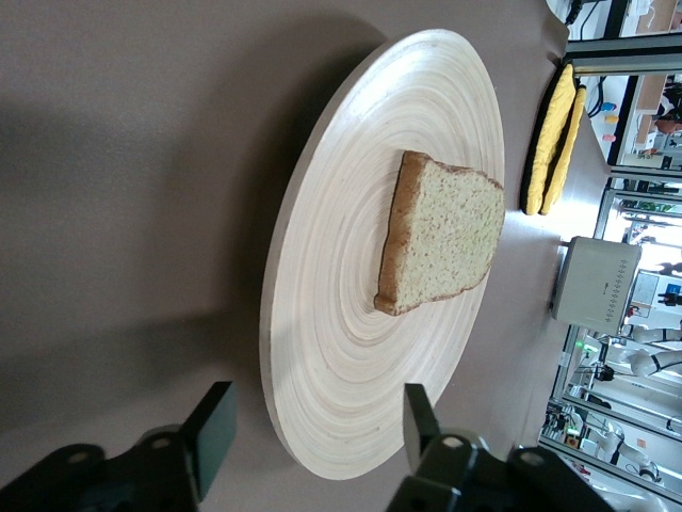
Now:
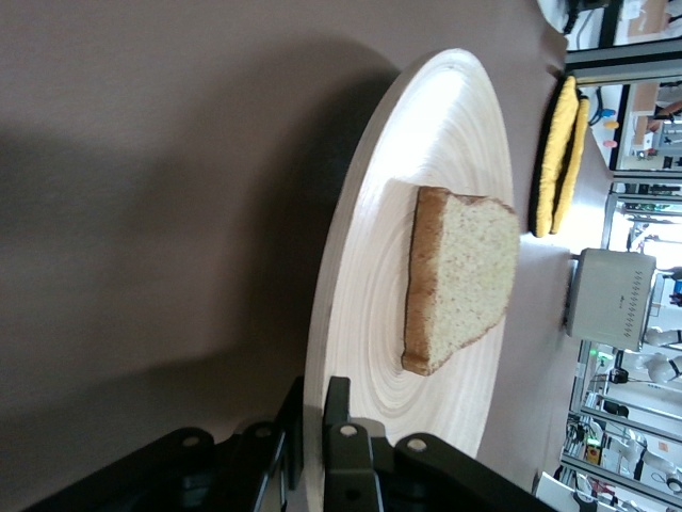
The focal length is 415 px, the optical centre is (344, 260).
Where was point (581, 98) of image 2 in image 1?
[579, 87]
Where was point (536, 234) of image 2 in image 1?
[526, 211]
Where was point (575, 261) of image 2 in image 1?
[565, 248]
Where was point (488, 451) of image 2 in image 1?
[467, 410]
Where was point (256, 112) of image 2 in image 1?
[288, 63]
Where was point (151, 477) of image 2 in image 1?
on the gripper
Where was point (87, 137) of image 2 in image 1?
[169, 66]
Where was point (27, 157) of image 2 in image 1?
[131, 76]
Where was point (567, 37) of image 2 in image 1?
[569, 27]
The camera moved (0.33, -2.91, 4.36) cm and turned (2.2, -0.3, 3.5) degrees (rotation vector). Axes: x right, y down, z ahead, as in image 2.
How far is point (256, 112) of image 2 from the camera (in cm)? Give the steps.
In image 1: (288, 63)
Lens distortion: small
With the camera's turn undone = (288, 63) rotated by (-2.2, 0.3, -3.5) degrees = (280, 86)
Parallax in y = 86 - 112 = -26 px
Pixels from centre = 86 - 260 = -174 px
Depth = (focal length * move down - pixels from centre * move ahead) / parallax = (415 * (-2.91) - (-174) * 4.36) / (-26) = (-1207.65 - (-758.64)) / (-26) = -449.01 / (-26) = 17.3 cm
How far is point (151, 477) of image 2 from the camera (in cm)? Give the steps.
In image 1: it moves with the camera, so can't triangulate
Depth ≈ 9.8 cm
